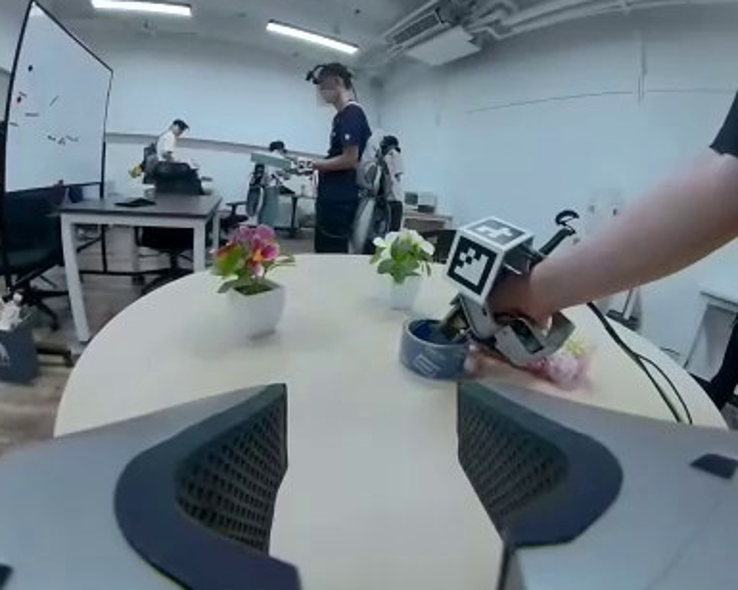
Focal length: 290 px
The scene depth at the spot at pixel column 369, row 75 is 4.67 m.
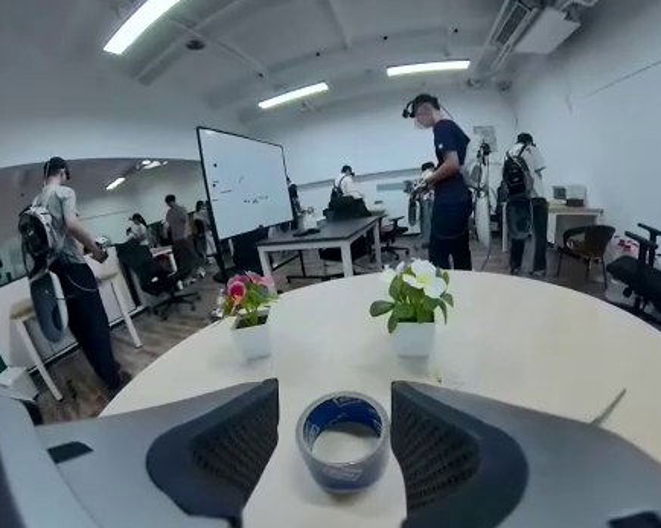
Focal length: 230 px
The scene depth at the spot at pixel column 425, row 70 is 3.42 m.
